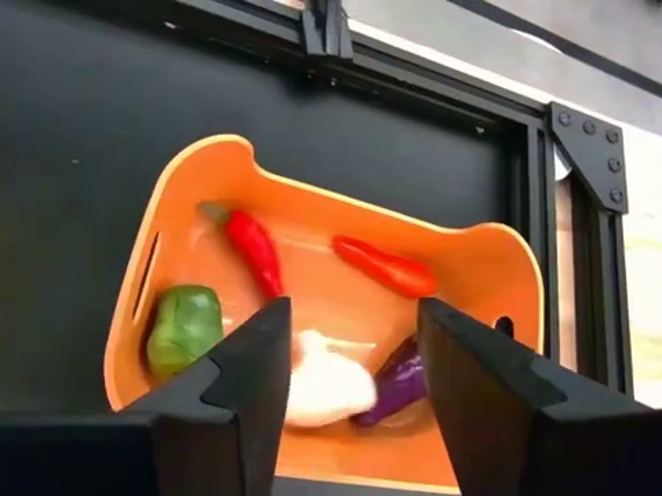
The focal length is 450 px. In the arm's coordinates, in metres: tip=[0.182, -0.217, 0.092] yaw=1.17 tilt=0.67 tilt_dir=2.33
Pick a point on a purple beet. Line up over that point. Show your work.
Purple beet: at (400, 385)
Going straight down, the gripper lands at: (279, 336)
Gap right in the image ≈ 0.049 m
Gap up in the image ≈ -0.021 m
Image right, in the arm's axes = (cos(yaw), sin(yaw)) = (cos(1.17), sin(1.17)) = (0.390, 0.921)
Image up, in the arm's axes = (-sin(yaw), cos(yaw)) = (-0.921, 0.390)
Move = gap right * image right + gap up * image up = 0.049 * (0.390, 0.921) + (-0.021) * (-0.921, 0.390) = (0.038, 0.037) m
New position = tip + move = (0.182, -0.217) + (0.038, 0.037) = (0.220, -0.180) m
Distance to move = sqrt(0.038^2 + 0.037^2) = 0.053 m
Lined up to begin with (within 0.02 m)? 0.053 >= 0.02, so no
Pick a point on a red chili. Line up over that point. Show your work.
Red chili: at (403, 274)
Going straight down, the gripper lands at: (279, 336)
Gap right in the image ≈ 0.057 m
Gap up in the image ≈ 0.030 m
Image right, in the arm's axes = (cos(yaw), sin(yaw)) = (cos(1.17), sin(1.17)) = (0.390, 0.921)
Image up, in the arm's axes = (-sin(yaw), cos(yaw)) = (-0.921, 0.390)
Move = gap right * image right + gap up * image up = 0.057 * (0.390, 0.921) + 0.030 * (-0.921, 0.390) = (-0.005, 0.064) m
New position = tip + move = (0.182, -0.217) + (-0.005, 0.064) = (0.177, -0.153) m
Distance to move = sqrt((-0.005)^2 + 0.064^2) = 0.064 m
Lined up to begin with (within 0.02 m)? 0.064 >= 0.02, so no
